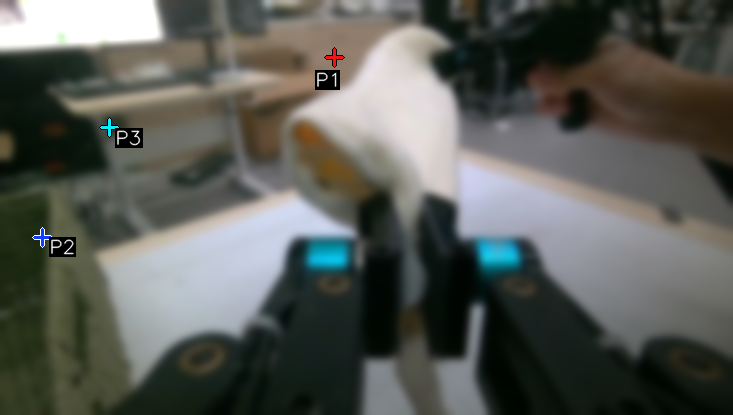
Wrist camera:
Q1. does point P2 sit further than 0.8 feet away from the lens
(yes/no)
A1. yes

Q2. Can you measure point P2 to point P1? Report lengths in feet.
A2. 9.6

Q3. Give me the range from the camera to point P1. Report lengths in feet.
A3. 9.9

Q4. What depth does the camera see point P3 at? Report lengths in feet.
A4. 5.4

